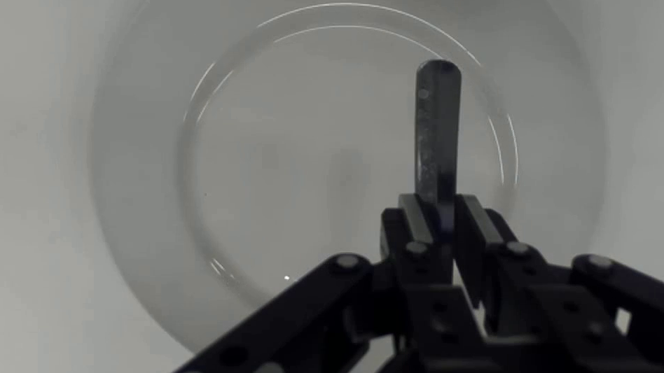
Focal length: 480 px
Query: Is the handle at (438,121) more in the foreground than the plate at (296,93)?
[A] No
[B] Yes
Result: [B] Yes
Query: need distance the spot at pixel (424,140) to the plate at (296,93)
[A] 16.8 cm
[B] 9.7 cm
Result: [B] 9.7 cm
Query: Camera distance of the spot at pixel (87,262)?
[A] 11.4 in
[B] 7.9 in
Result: [A] 11.4 in
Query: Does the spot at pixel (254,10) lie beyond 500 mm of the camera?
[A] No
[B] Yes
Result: [A] No
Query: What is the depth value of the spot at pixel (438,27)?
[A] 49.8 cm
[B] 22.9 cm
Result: [B] 22.9 cm
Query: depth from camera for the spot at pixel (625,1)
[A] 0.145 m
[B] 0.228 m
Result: [B] 0.228 m
